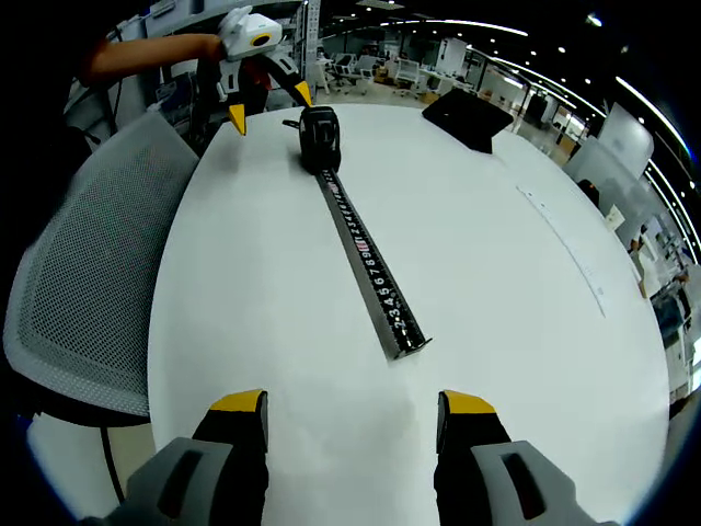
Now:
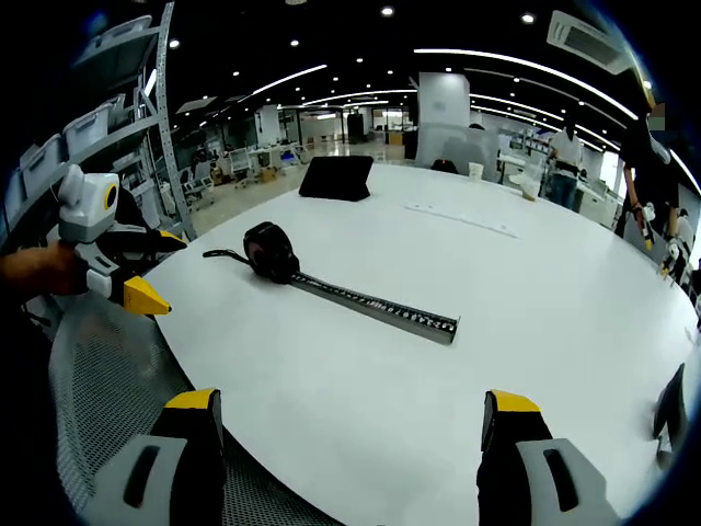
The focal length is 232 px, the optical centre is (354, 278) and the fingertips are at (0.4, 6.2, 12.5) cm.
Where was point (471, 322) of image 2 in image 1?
[439, 353]
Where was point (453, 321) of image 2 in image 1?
[420, 337]
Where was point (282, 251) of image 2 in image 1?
[321, 139]
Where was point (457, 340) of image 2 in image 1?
[408, 361]
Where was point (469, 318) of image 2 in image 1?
[440, 347]
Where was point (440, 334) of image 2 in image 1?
[392, 340]
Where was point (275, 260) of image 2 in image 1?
[313, 145]
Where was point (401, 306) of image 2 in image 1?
[385, 267]
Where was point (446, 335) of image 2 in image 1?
[395, 347]
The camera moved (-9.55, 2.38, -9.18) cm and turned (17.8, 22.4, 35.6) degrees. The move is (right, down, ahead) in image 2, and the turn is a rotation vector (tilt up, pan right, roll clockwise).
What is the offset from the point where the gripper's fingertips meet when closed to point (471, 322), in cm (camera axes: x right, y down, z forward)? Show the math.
In image 1: (439, 353)
Lens distortion: too large to triangulate
Depth ≈ 26.6 cm
Right of the camera ≈ 15.0 cm
Down from the camera ≈ 5.7 cm
Offset = (right, down, depth) - fingertips = (15.0, 5.7, 26.6) - (0.4, 6.2, 12.5) = (14.6, -0.5, 14.1) cm
Between the fingers? no
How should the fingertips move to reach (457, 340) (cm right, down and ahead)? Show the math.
In image 1: (408, 361)
Lens distortion: small
Corrected for the turn = (408, 361) rotated by (-17.8, -22.4, -35.6) degrees = (388, 417)
Parallax in y = 417 - 340 = 77 px
Pixels from centre = 417 - 278 = 139 px
Depth = (focal length × move down - pixels from centre × move ahead) / parallax = (232 × 2.38 - 139 × (-9.18)) / 77 = (552.16 - (-1276.02)) / 77 = 1828.18 / 77 = 23.7 cm
Right of the camera ≈ 11.7 cm
Down from the camera ≈ 7.0 cm
Offset = (right, down, depth) - fingertips = (11.7, 7.0, 23.7) - (0.4, 6.2, 12.5) = (11.3, 0.8, 11.2) cm
Between the fingers? no
